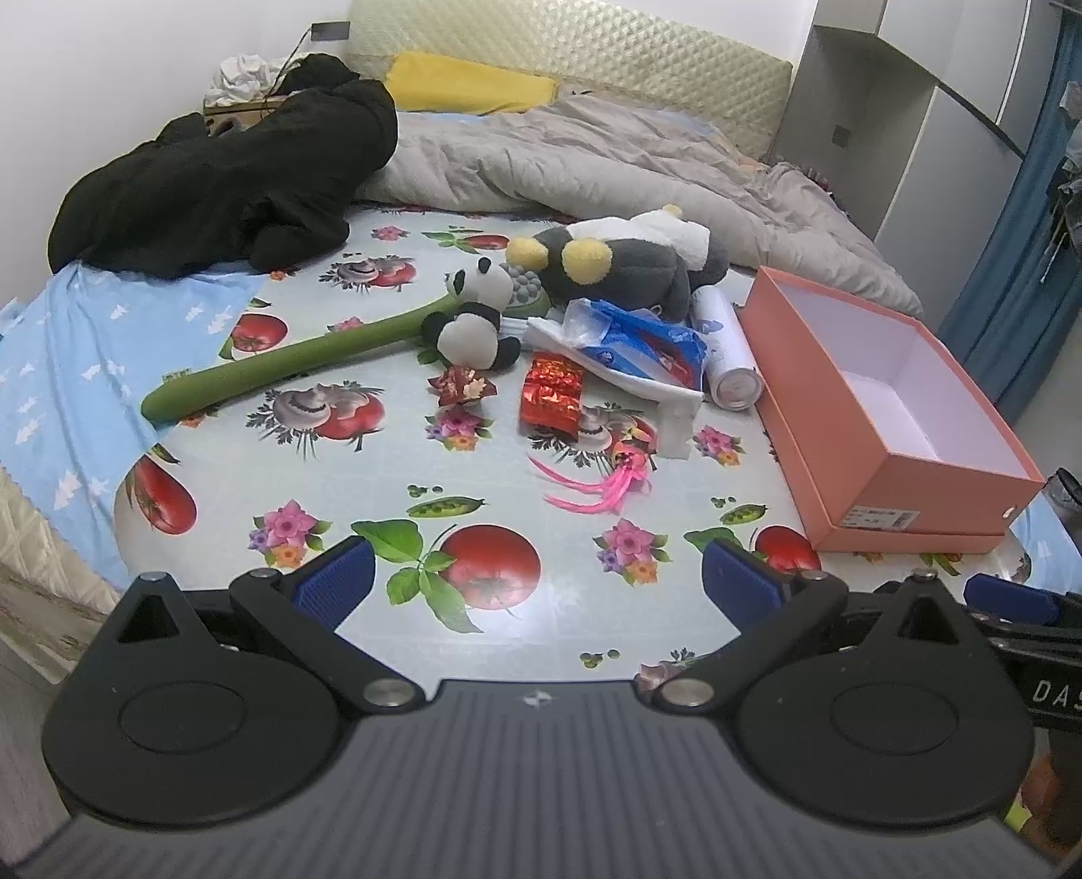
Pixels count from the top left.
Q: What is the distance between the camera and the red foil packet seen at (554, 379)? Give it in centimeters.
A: 48.2
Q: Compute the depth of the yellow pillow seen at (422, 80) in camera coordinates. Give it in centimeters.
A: 149.7
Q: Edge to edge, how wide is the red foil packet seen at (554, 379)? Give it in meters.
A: 0.055
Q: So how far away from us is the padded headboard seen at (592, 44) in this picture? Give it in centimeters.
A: 158.4
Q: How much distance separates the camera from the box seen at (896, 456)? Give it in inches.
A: 12.6
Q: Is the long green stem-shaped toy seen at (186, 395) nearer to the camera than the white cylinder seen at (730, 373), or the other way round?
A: long green stem-shaped toy
